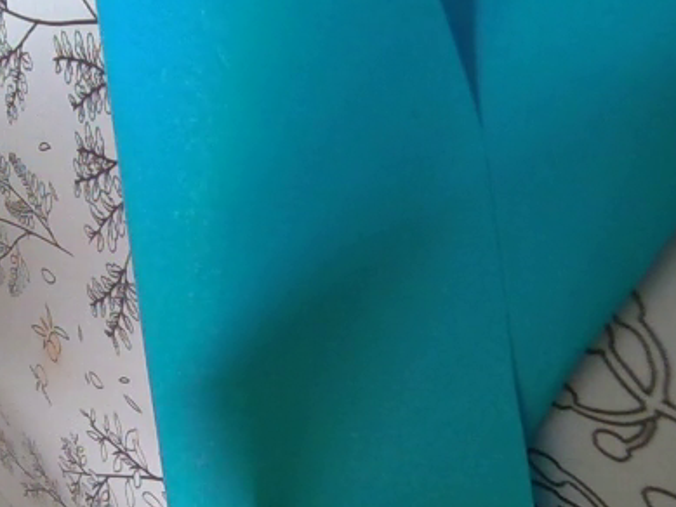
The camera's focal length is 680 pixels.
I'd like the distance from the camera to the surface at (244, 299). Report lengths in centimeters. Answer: It's roughly 8.1 centimetres from the lens.
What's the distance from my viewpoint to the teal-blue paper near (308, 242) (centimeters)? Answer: I'd say 7.4 centimetres.
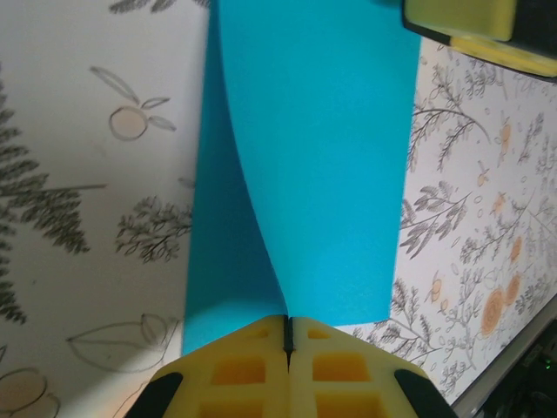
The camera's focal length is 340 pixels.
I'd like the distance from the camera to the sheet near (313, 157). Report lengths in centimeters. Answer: It's roughly 11.8 centimetres from the lens.
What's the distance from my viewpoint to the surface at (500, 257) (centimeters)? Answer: I'd say 25.8 centimetres.
